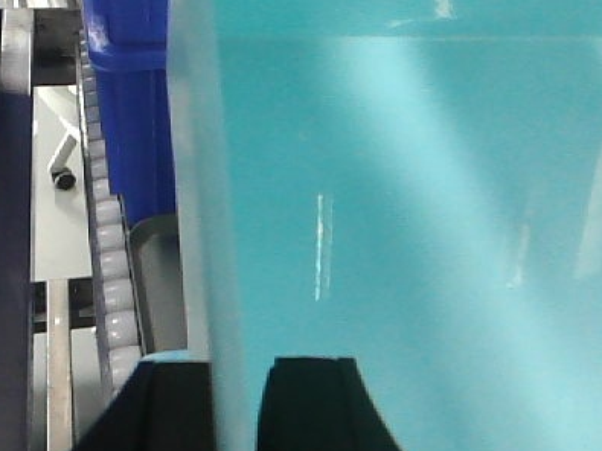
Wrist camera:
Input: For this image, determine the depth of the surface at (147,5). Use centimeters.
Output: 48.7 cm
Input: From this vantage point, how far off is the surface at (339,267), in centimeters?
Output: 22.6 cm
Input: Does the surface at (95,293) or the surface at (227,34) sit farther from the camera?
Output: the surface at (95,293)
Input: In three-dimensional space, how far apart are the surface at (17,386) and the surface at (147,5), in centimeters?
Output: 25.8 cm
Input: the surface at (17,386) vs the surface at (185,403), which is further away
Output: the surface at (17,386)
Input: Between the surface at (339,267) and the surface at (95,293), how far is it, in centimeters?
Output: 40.2 cm
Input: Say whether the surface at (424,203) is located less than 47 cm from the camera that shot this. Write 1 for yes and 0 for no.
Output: 1
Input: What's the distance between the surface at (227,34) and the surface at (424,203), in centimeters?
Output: 8.5 cm
